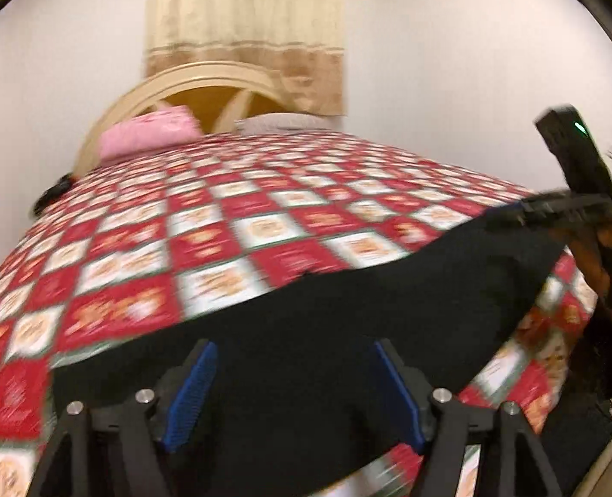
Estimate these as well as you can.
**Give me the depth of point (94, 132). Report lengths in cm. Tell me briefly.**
The z-distance from the camera to point (94, 132) is 116.8 cm.

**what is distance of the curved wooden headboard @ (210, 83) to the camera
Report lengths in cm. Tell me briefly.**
The curved wooden headboard @ (210, 83) has a depth from the camera of 137.9 cm.

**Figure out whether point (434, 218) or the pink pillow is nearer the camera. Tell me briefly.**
Of the pink pillow and point (434, 218), the camera is closer to point (434, 218).

